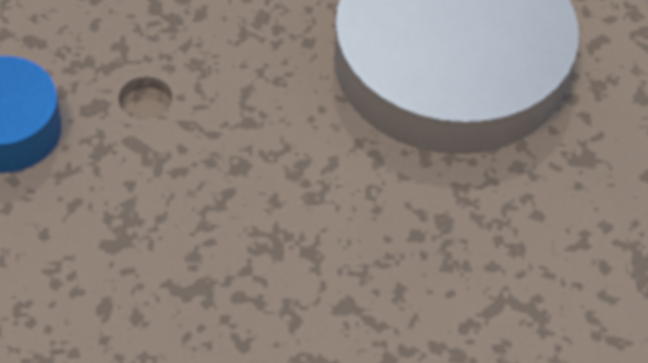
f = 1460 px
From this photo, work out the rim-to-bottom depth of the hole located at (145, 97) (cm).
0.3 centimetres
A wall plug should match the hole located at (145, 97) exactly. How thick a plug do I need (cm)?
0.9 centimetres
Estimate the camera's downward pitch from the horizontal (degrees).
55 degrees
